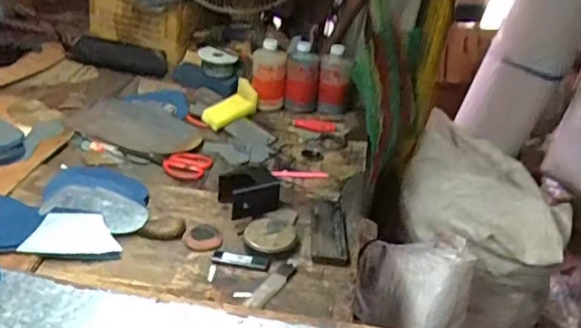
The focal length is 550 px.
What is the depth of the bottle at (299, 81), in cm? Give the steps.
Edges: (304, 40), (300, 112)
Physical span ≈ 16.4 cm
Apparent span = sqrt((304 - 300)^2 + (112 - 40)^2) = 72 px
Distance = focal length * physical span / apparent span = 550 * 16.4 / 72 = 125.3 cm
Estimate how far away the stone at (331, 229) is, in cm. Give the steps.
Edges: (329, 200), (329, 264)
Physical span ≈ 10.0 cm
Apparent span = 264 - 200 = 64 px
Distance = focal length * physical span / apparent span = 550 * 10.0 / 64 = 85.9 cm
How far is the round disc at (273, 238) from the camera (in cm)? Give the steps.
Edges: (242, 236), (297, 236)
Physical span ≈ 8.1 cm
Apparent span = 297 - 242 = 55 px
Distance = focal length * physical span / apparent span = 550 * 8.1 / 55 = 81.0 cm
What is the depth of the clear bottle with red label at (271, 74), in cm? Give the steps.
Edges: (270, 37), (268, 111)
Physical span ≈ 16.4 cm
Apparent span = sqrt((270 - 268)^2 + (111 - 37)^2) = 74 px
Distance = focal length * physical span / apparent span = 550 * 16.4 / 74 = 121.9 cm
